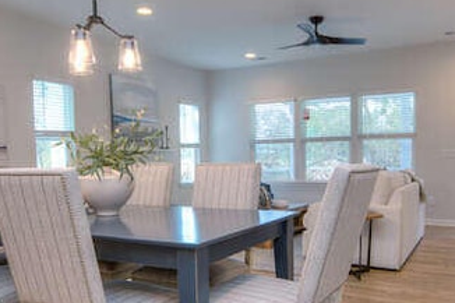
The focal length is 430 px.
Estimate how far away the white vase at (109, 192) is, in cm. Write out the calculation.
Edge pixels: (80, 188), (133, 188)
True size ≈ 27.3 cm
Size in the image = 133 − 80 = 53 px
Distance from the camera = focal length × true size ÷ size in the image = 430 × 27.3 ÷ 53 = 221.5 cm
